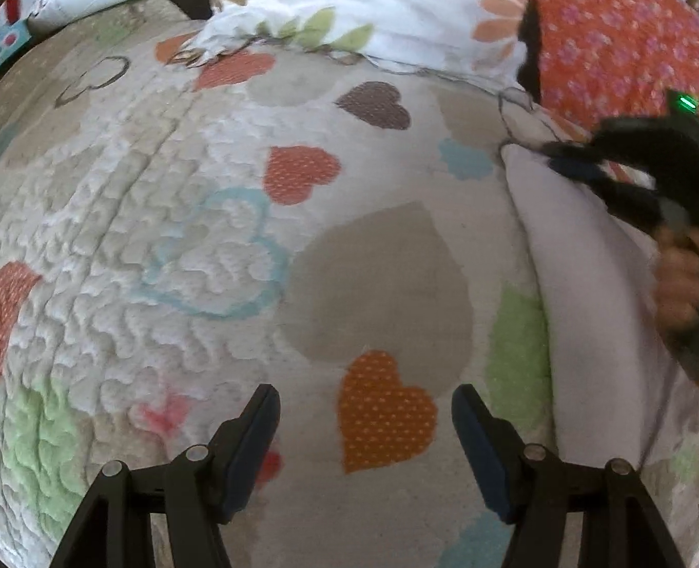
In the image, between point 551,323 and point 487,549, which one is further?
point 551,323

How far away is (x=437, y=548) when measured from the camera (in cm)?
11.5

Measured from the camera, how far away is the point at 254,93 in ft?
0.82

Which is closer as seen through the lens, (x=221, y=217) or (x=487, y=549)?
(x=487, y=549)

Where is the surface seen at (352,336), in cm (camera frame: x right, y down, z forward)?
(0.2, 2.8, 16.7)

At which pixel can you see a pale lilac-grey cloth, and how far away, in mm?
(591, 290), 156 mm

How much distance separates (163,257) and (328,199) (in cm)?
11.5

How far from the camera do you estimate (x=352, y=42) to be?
28.3 cm

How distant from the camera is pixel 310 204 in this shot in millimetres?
206

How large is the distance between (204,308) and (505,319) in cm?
18.2

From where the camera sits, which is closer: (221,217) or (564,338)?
(564,338)

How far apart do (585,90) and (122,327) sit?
657 mm

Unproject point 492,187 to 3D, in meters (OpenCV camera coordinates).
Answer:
(0.122, -0.085, 0.242)

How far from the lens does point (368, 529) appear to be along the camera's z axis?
118 mm

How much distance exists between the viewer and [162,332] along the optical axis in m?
0.15

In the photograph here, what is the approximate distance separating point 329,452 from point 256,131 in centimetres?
23.7

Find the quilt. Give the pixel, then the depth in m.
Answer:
(206, 249), 0.178 m

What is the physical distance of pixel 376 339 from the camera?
16.8 centimetres

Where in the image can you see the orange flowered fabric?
[642, 49]

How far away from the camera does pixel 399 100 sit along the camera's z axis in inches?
10.95
